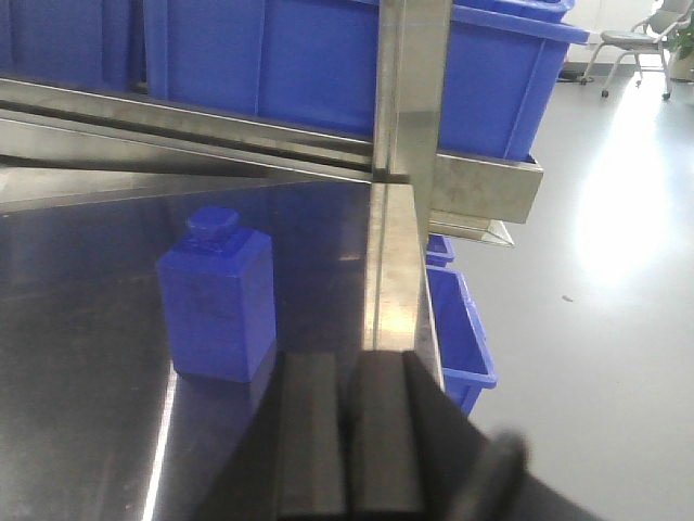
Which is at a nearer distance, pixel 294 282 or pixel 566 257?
pixel 294 282

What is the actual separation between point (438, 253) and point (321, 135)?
78.1 cm

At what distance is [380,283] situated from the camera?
37.9 cm

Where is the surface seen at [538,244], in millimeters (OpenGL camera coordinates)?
(785, -7, -2219)

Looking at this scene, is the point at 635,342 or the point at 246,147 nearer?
the point at 246,147

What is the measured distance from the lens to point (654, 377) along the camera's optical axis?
60.78 inches

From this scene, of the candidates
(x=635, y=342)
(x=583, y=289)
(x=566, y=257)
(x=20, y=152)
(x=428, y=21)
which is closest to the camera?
(x=428, y=21)

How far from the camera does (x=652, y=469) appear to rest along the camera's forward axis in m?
1.268

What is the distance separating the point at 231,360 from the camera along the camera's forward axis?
28.1 centimetres

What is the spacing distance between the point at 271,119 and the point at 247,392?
391 mm

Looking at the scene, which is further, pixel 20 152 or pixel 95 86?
pixel 95 86

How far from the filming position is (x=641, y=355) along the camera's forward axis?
1.629 m

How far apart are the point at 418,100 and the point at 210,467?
38.9cm

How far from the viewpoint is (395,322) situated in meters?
0.342

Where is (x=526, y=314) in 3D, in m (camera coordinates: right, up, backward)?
(0.596, -0.238, -1.799)

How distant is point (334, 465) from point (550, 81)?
0.593m

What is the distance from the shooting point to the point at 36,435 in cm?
25.6

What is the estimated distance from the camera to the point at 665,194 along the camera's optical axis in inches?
104.79

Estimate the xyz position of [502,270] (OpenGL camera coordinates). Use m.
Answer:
(0.587, -0.105, -2.038)

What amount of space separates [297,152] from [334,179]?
6.9 centimetres

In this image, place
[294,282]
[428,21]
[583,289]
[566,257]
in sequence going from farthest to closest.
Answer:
[566,257] → [583,289] → [428,21] → [294,282]

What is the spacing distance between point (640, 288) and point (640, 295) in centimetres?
5.2

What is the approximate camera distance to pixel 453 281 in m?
1.258
